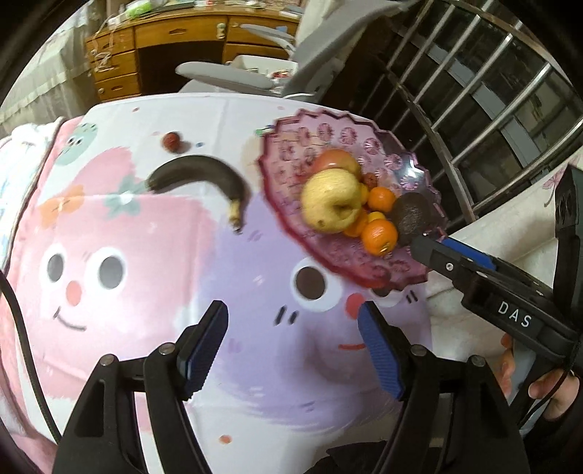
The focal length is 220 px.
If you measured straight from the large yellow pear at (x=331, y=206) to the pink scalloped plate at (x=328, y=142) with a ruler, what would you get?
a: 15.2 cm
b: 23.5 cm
a
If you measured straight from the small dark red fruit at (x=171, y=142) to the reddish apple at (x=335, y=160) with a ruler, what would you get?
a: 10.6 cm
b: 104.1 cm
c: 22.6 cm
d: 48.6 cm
c
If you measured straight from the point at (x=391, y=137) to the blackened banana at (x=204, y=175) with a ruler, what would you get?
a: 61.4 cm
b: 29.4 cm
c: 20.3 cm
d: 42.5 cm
b
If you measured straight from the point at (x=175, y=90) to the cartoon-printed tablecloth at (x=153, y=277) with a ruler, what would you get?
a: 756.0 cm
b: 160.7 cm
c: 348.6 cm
b
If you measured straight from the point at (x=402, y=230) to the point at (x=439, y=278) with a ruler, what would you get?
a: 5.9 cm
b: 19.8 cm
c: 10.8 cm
c
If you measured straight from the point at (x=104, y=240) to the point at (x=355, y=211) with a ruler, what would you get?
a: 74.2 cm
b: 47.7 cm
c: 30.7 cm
c
